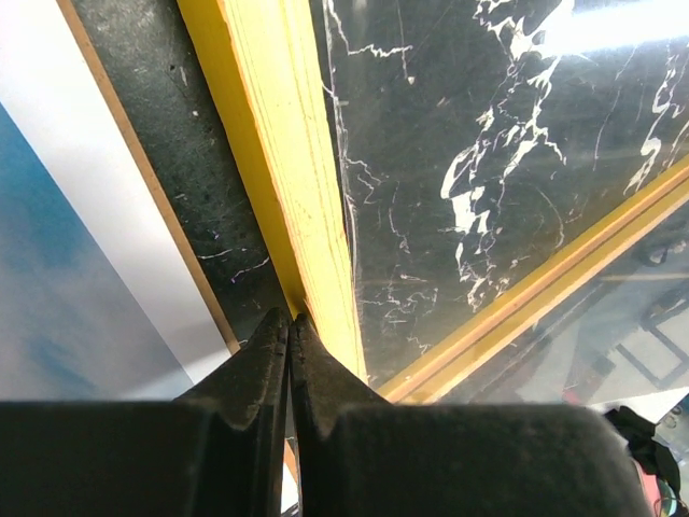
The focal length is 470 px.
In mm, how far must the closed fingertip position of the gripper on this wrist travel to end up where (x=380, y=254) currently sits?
47

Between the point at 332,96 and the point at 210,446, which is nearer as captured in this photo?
the point at 210,446

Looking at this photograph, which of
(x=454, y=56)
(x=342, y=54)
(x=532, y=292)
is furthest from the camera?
(x=532, y=292)

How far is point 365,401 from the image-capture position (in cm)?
7.9

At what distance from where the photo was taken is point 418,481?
31 mm

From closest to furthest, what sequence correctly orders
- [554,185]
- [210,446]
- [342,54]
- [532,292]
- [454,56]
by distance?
[210,446] → [342,54] → [454,56] → [554,185] → [532,292]

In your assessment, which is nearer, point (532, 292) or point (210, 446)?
point (210, 446)

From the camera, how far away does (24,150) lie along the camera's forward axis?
7.4 centimetres

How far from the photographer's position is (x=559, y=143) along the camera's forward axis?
0.697 feet

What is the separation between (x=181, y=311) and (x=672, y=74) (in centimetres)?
25.7

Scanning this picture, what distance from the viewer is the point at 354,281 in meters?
0.18

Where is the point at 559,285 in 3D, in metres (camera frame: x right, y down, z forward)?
(0.137, 0.018, 0.314)

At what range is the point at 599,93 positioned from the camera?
206mm

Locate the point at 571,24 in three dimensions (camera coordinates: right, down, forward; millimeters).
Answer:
(75, -78, 162)

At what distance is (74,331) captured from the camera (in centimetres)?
10.3

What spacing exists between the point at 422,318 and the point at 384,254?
0.07 meters

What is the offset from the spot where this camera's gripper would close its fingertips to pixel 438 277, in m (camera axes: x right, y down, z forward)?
(0.061, -0.010, 0.073)

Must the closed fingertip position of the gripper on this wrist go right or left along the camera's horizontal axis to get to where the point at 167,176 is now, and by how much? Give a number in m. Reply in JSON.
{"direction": "left", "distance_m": 0.020}

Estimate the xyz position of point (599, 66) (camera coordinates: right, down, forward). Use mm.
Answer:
(99, -75, 192)

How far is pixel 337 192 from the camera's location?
5.07 inches

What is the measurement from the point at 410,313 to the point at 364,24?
14.6 cm

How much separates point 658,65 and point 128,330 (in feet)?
0.82

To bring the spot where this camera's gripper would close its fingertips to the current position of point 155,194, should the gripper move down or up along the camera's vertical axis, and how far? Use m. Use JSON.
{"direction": "up", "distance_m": 0.033}

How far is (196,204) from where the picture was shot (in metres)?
0.11

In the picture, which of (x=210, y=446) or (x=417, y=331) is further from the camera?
(x=417, y=331)

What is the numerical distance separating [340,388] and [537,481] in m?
0.06

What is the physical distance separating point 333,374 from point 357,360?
11.1 centimetres
